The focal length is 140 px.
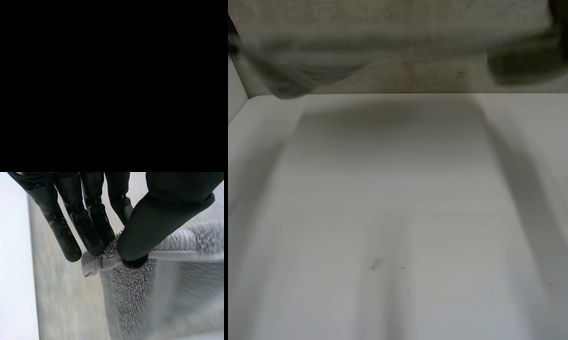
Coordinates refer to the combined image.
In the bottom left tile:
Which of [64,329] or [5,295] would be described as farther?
[64,329]

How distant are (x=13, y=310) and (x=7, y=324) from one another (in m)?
0.042

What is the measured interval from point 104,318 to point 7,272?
0.385 m

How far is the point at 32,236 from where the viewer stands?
591mm

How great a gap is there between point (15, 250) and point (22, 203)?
21.9cm

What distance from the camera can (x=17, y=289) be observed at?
44.9cm

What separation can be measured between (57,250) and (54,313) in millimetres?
261

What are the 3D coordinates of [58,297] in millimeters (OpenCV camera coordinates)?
(-225, 168, 568)

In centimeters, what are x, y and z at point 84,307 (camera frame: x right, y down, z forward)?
(-11.7, 21.0, 56.9)

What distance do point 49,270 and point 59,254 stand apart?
80mm

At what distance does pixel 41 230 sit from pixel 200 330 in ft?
2.666

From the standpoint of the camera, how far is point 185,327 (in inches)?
22.87

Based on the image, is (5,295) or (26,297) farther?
(26,297)

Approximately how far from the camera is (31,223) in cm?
59.6

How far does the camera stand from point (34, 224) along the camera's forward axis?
593 mm

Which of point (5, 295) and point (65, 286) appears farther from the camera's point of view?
point (65, 286)

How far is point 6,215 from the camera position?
1.500 feet

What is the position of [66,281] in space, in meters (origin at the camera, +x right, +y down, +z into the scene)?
(-0.191, 0.103, 0.578)

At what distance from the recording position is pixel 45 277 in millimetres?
574

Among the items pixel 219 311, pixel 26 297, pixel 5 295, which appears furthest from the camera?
pixel 219 311

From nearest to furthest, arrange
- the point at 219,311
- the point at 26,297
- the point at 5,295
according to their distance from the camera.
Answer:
the point at 5,295
the point at 26,297
the point at 219,311

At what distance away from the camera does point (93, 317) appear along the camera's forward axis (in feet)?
1.857

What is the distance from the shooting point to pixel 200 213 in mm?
647
